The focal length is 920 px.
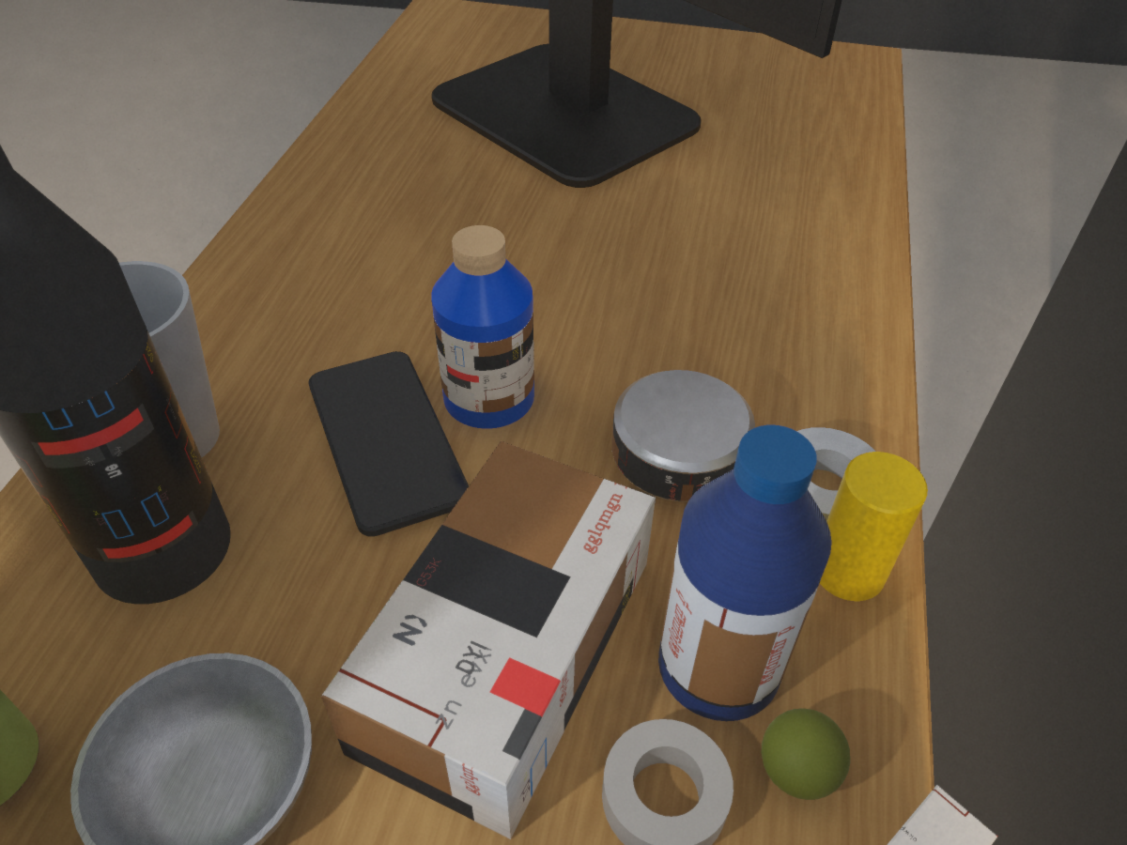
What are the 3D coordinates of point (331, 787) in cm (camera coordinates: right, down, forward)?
(-10.9, 17.1, 43.0)

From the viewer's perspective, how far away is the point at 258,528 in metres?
0.532

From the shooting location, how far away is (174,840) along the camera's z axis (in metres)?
0.409

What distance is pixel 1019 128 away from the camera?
266.1 centimetres

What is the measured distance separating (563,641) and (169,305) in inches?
12.29

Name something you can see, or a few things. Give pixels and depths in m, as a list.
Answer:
- box [493,636]: 0.416 m

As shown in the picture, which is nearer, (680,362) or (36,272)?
(36,272)

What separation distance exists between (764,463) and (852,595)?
184 millimetres

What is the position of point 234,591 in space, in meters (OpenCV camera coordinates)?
(-0.181, 0.093, 0.503)

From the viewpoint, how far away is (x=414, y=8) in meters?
1.022

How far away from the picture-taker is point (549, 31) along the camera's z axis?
832 mm

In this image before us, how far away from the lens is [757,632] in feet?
1.287

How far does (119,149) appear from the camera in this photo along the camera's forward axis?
252.4 cm

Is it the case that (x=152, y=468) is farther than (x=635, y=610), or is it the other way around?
(x=635, y=610)

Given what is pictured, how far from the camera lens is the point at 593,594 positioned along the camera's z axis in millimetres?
432

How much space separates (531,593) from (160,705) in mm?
187

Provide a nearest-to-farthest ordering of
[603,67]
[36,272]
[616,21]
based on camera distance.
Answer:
1. [36,272]
2. [603,67]
3. [616,21]

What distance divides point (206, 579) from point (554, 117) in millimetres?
530
